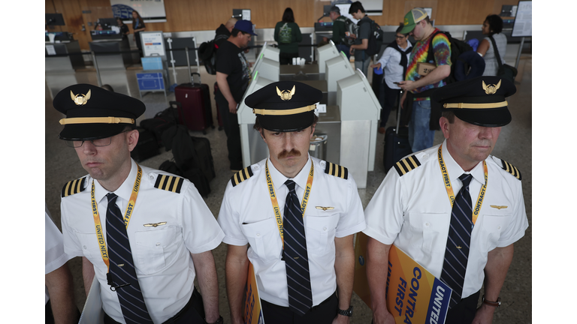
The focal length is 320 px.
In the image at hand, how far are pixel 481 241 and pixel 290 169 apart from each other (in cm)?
85

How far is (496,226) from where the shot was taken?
4.37 ft

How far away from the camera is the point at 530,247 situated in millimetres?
2613

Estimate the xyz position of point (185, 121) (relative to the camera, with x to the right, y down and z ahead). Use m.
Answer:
(-1.69, -0.67, 5.28)

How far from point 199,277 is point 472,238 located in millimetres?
1177

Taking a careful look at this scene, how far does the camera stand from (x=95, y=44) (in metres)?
10.5

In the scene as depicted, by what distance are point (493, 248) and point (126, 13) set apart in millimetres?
15522

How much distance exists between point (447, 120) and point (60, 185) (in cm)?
411

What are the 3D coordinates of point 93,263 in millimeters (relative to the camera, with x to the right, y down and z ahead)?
(-782, 408, 1294)

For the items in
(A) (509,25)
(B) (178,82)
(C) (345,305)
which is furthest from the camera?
(A) (509,25)

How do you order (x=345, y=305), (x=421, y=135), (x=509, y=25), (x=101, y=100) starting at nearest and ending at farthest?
(x=101, y=100), (x=345, y=305), (x=421, y=135), (x=509, y=25)

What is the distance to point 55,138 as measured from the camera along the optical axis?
5180 millimetres

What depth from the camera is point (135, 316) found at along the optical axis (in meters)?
1.27

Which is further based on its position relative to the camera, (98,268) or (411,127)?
(411,127)

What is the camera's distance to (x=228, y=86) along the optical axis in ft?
12.0

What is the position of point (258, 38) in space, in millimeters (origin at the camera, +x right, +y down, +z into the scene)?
(-1253, -5091, 13297)

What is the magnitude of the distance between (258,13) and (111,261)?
13.8m

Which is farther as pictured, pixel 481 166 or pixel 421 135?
pixel 421 135

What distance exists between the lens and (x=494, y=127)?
1.23 metres

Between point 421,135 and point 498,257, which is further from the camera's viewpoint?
point 421,135

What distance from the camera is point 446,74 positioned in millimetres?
2875

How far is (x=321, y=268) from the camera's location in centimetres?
132

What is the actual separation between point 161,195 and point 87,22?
1605 centimetres
